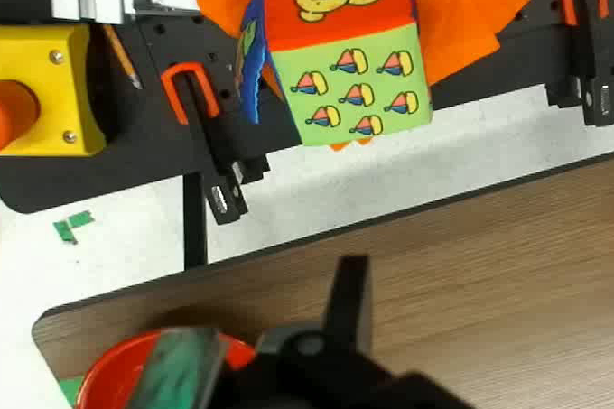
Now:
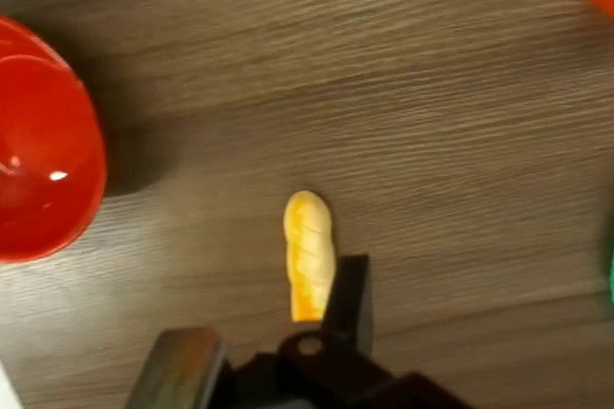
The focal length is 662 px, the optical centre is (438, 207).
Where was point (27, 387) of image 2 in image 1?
out of view
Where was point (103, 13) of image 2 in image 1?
[270, 297]
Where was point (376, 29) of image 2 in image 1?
[487, 291]
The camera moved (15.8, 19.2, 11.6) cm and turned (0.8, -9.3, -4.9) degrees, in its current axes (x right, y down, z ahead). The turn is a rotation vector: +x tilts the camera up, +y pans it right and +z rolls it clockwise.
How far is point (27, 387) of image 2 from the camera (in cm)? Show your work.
In image 1: out of view, so can't triangulate
Estimated depth ≈ 52.6 cm
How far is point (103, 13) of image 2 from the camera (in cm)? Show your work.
In image 1: (270, 297)
Lens distortion: small
Corrected for the turn = (270, 297) rotated by (-0.8, 9.3, 4.9) degrees = (373, 294)
Shift in y = 294 - 13 = 281 px
Pixels from centre = 294 - 207 = 87 px
Depth = (focal length · move down - pixels from centre · move ahead) / shift = (662 · 19.2 - 87 · 11.6) / 281 = (12710.4 - 1009.2) / 281 = 11701.2 / 281 = 41.6 cm
